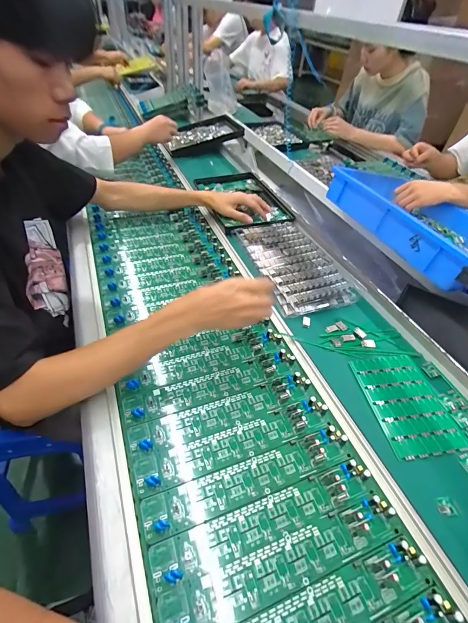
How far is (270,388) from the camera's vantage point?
511 millimetres

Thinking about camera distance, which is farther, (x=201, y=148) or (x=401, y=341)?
(x=201, y=148)

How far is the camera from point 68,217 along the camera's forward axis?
2.614ft

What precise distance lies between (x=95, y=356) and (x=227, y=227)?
521 mm

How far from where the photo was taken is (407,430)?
463 mm

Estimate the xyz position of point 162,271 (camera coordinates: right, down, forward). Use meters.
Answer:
(-0.160, -0.089, 0.720)

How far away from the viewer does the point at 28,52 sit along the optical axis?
409mm

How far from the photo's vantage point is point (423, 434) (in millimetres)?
460

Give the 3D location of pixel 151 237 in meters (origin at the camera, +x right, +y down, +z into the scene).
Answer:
(-0.210, -0.189, 0.828)

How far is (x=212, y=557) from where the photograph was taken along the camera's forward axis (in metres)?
0.354

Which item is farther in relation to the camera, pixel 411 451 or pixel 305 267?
pixel 305 267

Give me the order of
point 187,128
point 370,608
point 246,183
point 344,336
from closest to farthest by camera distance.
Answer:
point 370,608 < point 344,336 < point 246,183 < point 187,128

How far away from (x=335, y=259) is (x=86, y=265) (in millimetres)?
557

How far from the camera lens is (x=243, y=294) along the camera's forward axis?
0.466 meters

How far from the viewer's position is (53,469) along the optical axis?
1123mm

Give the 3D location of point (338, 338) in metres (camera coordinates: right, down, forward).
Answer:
(0.188, 0.048, 0.583)

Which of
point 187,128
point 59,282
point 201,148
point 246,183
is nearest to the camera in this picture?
point 59,282

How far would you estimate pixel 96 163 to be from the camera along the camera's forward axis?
974mm

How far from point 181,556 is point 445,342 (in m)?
0.573

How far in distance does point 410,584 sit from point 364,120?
1.763 metres

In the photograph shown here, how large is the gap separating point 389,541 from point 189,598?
0.231 metres

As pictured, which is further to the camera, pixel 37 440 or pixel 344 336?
pixel 37 440

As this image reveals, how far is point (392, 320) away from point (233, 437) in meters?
0.375
